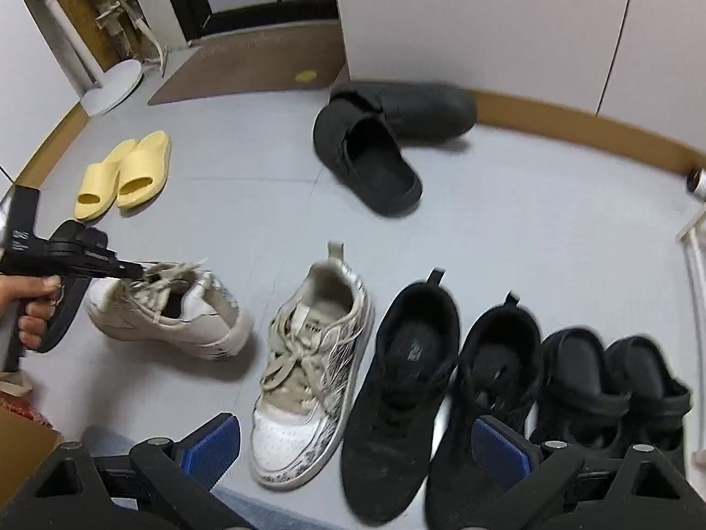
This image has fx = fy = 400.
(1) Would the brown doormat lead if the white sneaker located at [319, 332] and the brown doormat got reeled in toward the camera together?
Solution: no
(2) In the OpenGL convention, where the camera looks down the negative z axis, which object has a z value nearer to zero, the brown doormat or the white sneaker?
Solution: the white sneaker
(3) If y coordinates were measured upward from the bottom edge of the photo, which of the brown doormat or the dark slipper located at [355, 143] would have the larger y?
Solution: the brown doormat
